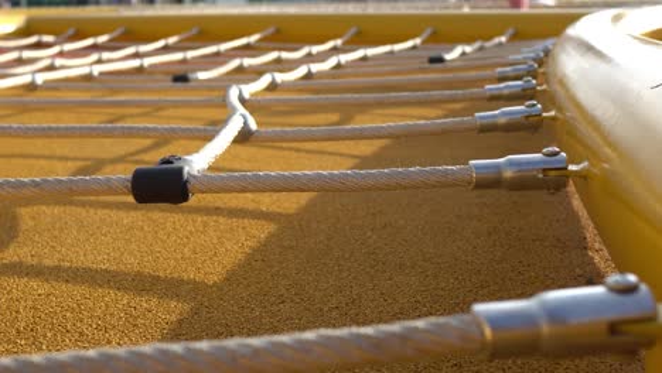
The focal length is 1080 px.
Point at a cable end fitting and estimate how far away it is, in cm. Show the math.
Position in the image: (569, 320)
Opposite edges: (483, 331), (657, 310)
Apparent size = sqrt((657 - 483)^2 + (331 - 310)^2) = 175 px
Physical size ≈ 8.4 cm
Depth = focal length * physical size / apparent size = 1080 * 8.4 / 175 = 51.8 cm
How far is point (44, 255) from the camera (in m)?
0.84
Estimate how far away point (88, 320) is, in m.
0.74
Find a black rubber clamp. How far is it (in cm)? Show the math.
Position in the image: (161, 182)
Opposite edges: (132, 187), (187, 180)
Apparent size = sqrt((187 - 132)^2 + (187 - 180)^2) = 55 px
Physical size ≈ 3.5 cm
Depth = focal length * physical size / apparent size = 1080 * 3.5 / 55 = 68.7 cm
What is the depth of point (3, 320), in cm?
74.3
